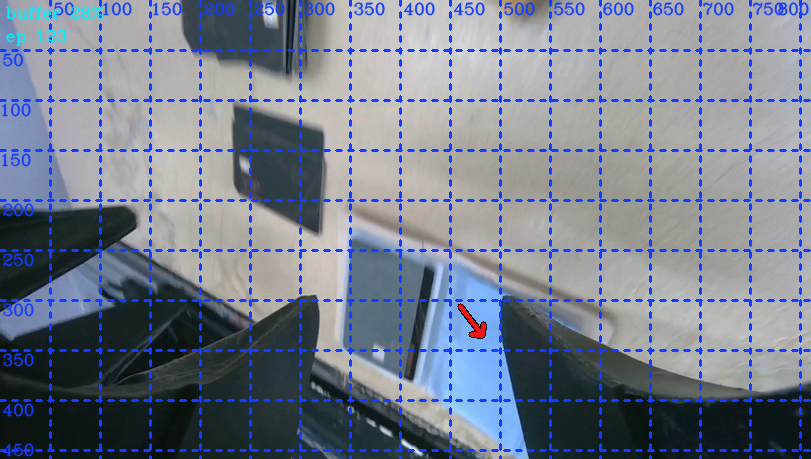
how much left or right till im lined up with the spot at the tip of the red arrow 3.9 centimetres right.
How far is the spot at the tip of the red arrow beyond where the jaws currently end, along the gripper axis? 3.1 centimetres.
